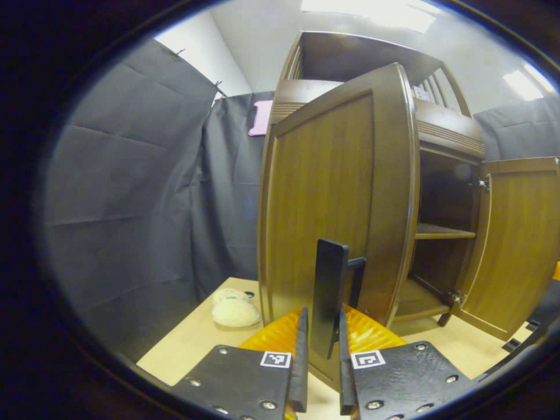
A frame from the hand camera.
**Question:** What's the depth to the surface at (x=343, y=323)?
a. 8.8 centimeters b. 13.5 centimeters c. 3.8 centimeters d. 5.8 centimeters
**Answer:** a

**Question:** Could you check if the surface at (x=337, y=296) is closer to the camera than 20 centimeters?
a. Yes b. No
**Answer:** a

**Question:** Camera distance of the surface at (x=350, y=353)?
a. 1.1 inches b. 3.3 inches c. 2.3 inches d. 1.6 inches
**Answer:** c

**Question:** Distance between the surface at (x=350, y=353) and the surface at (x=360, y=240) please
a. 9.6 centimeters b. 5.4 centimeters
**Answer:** a

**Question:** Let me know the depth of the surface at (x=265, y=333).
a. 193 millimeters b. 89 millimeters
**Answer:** b

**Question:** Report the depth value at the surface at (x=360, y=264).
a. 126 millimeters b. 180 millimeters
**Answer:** a

